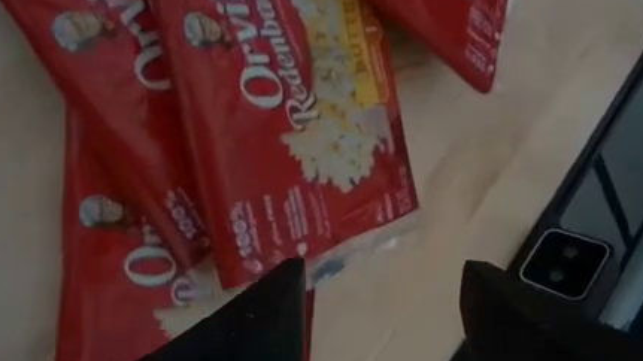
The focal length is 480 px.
Question: How far apart are the fingertips and the popcorn bag at pixel (x=273, y=36)?
a: 7.0 centimetres
b: 10.0 centimetres
Answer: b: 10.0 centimetres

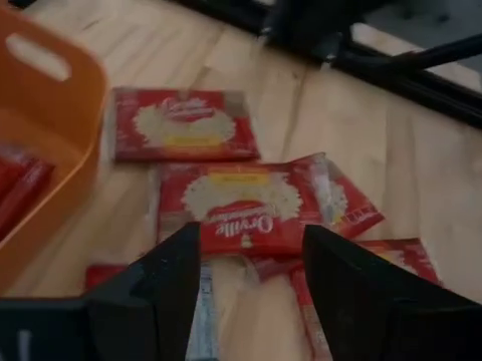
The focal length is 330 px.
Question: How far apart are the fingertips and the popcorn bag at pixel (x=181, y=125)?
a: 7.1 centimetres
b: 27.3 centimetres
c: 53.5 centimetres
d: 14.0 centimetres
Answer: b: 27.3 centimetres

